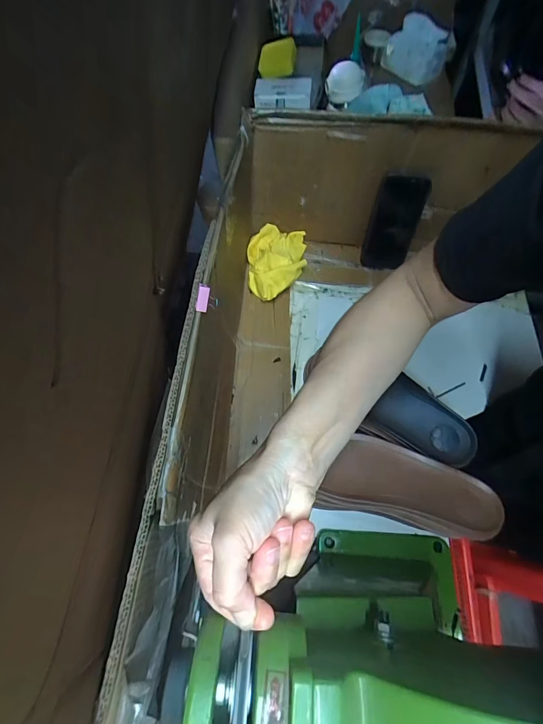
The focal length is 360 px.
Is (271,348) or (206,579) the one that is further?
(271,348)

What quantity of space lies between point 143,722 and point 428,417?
0.44m

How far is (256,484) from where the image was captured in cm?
23.3

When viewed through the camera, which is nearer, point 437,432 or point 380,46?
point 437,432

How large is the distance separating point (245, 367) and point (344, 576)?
1.093 feet

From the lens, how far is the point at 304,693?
0.19m

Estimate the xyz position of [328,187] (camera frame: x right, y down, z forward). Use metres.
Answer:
(0.095, -0.291, 0.608)

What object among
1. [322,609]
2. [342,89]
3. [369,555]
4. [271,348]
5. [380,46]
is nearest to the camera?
[322,609]

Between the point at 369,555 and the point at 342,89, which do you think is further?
the point at 342,89

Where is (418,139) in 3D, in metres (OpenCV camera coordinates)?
(0.204, -0.309, 0.506)

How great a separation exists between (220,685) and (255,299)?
55.4 centimetres

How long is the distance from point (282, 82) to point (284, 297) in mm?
431

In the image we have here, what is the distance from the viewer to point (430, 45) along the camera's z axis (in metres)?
0.80

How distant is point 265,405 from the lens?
591 mm

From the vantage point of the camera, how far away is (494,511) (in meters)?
0.44

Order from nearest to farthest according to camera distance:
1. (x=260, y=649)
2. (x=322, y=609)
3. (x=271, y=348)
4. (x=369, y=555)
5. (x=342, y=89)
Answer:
(x=260, y=649) < (x=322, y=609) < (x=369, y=555) < (x=271, y=348) < (x=342, y=89)

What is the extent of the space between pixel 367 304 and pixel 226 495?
210 mm

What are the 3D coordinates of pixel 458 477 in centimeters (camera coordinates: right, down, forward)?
(24.0, 14.8, 46.6)

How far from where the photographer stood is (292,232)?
2.278ft

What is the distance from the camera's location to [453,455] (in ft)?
1.64

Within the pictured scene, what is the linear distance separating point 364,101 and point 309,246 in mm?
247

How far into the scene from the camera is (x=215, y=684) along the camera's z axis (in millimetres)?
219

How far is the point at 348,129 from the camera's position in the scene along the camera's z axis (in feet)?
1.69
